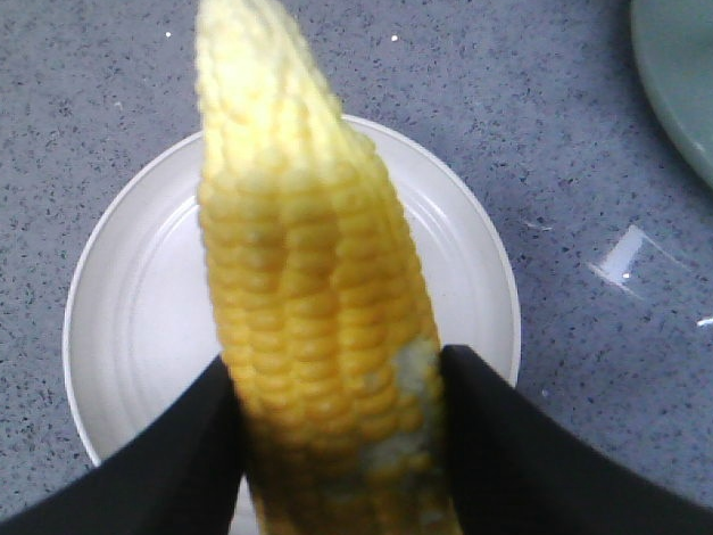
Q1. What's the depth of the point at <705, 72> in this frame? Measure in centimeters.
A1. 22.2

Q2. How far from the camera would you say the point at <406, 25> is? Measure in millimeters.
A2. 298

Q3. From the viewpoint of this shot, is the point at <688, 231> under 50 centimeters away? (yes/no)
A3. Yes.

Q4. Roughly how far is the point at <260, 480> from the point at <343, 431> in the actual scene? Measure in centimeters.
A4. 2.2

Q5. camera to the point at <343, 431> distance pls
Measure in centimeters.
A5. 9.6

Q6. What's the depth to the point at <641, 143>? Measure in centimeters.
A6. 27.8

